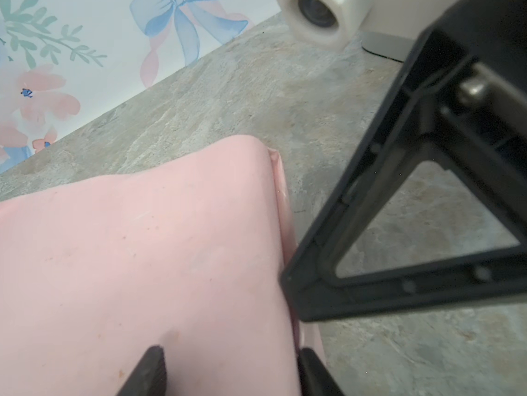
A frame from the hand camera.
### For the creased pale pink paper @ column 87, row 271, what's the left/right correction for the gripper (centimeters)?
Approximately 5.9 centimeters to the left.

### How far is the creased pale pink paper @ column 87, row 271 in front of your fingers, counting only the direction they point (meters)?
Still 0.040 meters.

